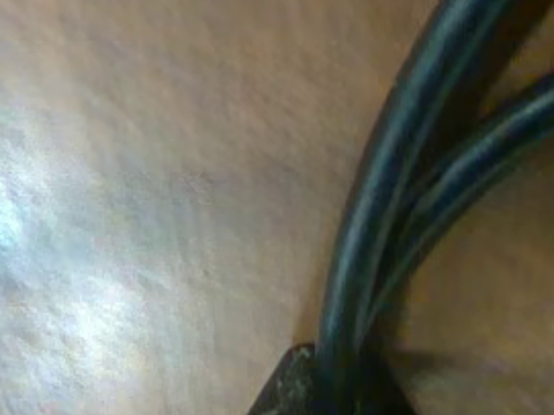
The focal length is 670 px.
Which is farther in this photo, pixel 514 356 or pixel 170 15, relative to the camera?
pixel 514 356

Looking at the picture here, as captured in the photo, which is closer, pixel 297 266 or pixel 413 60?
pixel 413 60

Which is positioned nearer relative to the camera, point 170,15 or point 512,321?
point 170,15

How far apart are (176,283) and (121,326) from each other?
0.013 meters

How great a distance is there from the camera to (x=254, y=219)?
3.54 inches

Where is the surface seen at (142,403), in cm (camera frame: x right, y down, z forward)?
(-2.1, 3.2, 11.4)

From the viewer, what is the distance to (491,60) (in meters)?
0.072

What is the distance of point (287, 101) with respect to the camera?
0.079 metres

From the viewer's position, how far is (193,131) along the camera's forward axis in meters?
0.083

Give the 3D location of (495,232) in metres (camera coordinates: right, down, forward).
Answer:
(0.029, 0.003, 0.086)

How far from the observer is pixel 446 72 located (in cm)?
6.8

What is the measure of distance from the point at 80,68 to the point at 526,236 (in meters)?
0.060

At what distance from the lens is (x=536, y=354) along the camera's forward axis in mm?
99

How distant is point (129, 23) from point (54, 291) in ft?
0.144

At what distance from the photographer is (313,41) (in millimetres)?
75

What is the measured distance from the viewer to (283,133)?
3.23 inches

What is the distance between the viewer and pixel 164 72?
0.259 ft

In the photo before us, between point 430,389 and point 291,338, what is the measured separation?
0.023 metres

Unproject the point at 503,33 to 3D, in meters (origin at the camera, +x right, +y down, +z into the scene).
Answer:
(0.025, -0.019, 0.070)

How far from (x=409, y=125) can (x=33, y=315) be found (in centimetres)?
6.5

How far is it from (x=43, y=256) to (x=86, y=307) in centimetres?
1.0
